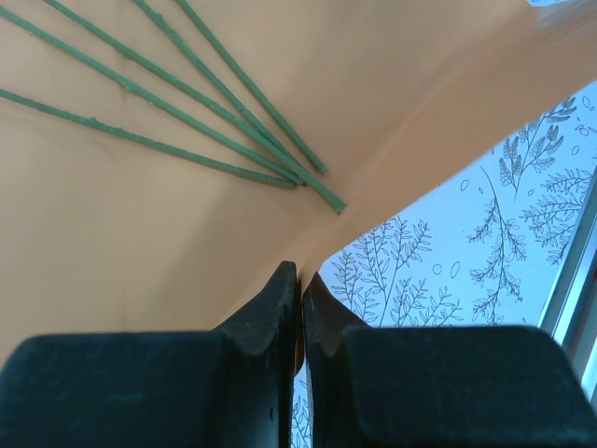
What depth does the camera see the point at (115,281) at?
0.213 m

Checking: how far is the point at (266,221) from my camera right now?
0.225 m

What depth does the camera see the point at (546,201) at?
0.237 m

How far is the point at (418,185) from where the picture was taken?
0.232 m

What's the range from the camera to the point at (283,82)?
0.247 m

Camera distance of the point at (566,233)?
0.233 m

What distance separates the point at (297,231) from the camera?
0.224 m

